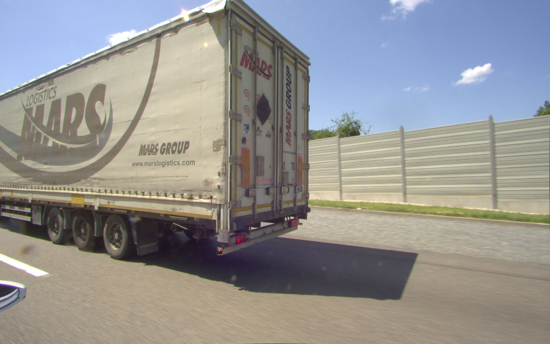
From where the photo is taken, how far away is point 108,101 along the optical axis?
17.8 feet

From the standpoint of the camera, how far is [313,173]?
209 inches

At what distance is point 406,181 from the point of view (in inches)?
619

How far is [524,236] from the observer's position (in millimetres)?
7274

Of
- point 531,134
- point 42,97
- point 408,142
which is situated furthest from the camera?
point 408,142

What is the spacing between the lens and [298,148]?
4.80 m

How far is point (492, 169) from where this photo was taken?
13.2m

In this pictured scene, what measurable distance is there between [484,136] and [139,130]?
1497 centimetres

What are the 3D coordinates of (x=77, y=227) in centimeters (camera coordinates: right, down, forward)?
(-442, 108, 627)

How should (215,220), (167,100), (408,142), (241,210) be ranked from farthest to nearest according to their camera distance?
(408,142), (167,100), (215,220), (241,210)

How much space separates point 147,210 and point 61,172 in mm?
3237

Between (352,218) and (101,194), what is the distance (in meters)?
8.56

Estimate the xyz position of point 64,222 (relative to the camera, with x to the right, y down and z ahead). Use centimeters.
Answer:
(-502, 104, 669)

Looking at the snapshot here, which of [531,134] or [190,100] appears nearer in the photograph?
[190,100]

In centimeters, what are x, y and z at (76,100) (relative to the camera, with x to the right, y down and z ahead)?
(-435, -161, 616)

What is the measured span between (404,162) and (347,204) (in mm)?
4208

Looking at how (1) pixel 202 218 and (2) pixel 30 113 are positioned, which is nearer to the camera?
(1) pixel 202 218

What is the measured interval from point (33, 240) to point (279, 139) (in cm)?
733

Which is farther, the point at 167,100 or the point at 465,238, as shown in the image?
the point at 465,238

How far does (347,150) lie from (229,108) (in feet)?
49.8

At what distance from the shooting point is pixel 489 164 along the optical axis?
43.5 ft

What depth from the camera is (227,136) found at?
384 centimetres

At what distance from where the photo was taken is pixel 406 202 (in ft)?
51.6
